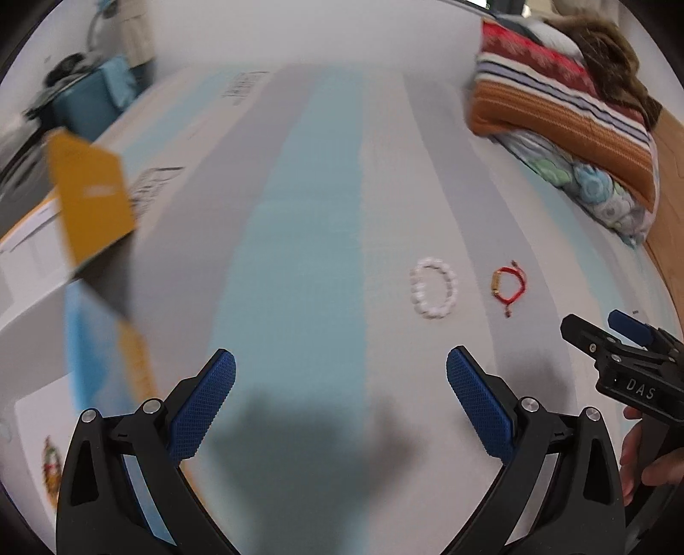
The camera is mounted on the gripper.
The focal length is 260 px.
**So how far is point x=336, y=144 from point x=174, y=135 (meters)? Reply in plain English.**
As the crow flies, point x=336, y=144 to point x=174, y=135 is 0.396 m.

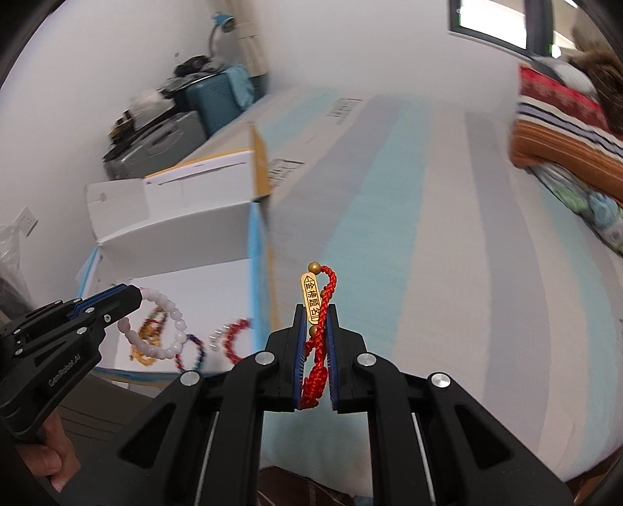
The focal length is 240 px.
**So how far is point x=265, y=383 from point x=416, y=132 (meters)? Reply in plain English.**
As the crow flies, point x=265, y=383 to point x=416, y=132 is 0.902 m.

